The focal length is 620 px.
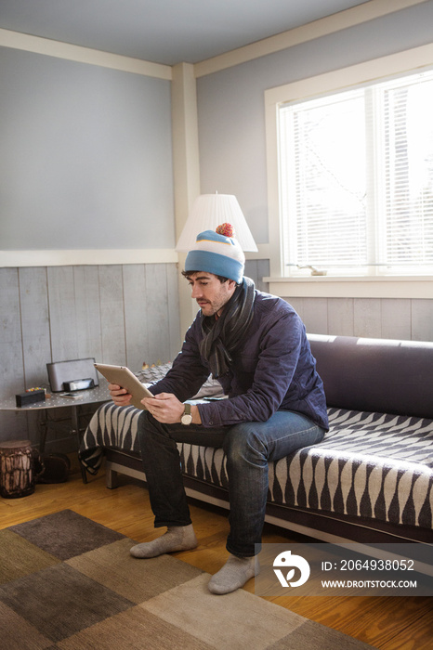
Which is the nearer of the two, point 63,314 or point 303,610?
point 303,610

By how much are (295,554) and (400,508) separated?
0.54m

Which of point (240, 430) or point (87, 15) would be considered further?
point (87, 15)

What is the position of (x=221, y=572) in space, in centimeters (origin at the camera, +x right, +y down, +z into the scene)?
(2, 82, 206)

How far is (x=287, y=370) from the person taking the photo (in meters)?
2.15

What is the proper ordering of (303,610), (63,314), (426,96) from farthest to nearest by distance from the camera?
1. (63,314)
2. (426,96)
3. (303,610)

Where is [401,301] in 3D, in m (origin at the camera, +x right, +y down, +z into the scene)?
(0.95, -0.12, 3.19)

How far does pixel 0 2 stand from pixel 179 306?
210 centimetres

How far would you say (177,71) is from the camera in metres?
4.13

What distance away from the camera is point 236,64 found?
3.89 metres

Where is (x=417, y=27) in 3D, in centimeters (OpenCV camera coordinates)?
(98, -145, 302)

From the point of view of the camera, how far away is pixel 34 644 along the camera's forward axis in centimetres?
180

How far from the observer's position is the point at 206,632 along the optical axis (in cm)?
182

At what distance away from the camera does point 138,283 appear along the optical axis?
13.3 feet

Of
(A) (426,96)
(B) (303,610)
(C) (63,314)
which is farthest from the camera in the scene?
(C) (63,314)

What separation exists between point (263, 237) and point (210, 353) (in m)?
1.72

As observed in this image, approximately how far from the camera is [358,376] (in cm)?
283

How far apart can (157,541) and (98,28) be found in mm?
2730

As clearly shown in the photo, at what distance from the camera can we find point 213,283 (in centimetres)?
224

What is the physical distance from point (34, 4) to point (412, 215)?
85.4 inches

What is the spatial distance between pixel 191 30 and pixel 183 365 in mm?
2123

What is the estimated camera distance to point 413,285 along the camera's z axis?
3.12 meters

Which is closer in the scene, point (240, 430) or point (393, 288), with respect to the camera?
point (240, 430)
